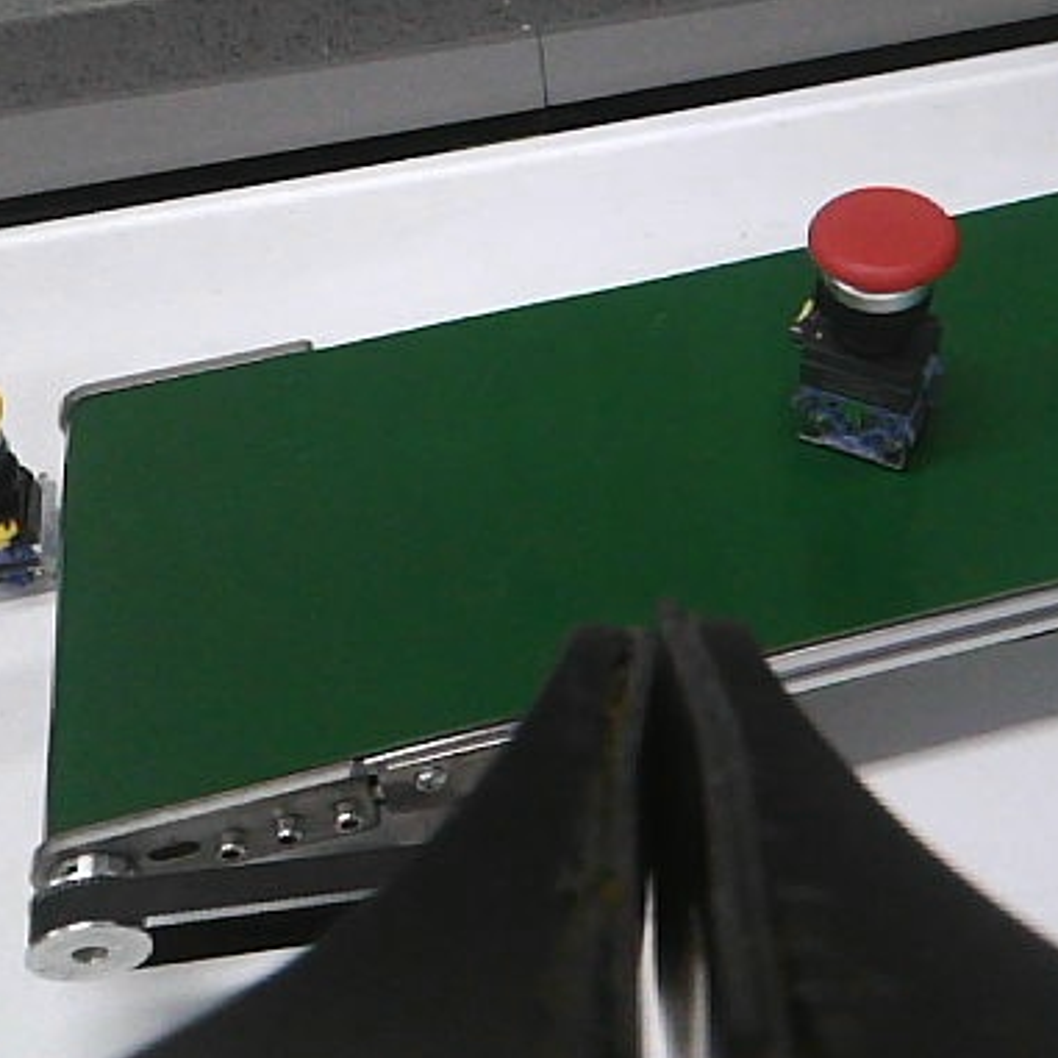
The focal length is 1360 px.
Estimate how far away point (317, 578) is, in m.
0.38
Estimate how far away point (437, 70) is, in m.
0.59
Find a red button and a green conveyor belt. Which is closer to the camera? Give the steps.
Red button: pixel (881, 240), depth ≈ 34.7 cm
Green conveyor belt: pixel (340, 553), depth ≈ 38.4 cm
Depths: 34.7 < 38.4
Closer: red button
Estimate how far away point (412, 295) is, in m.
0.56
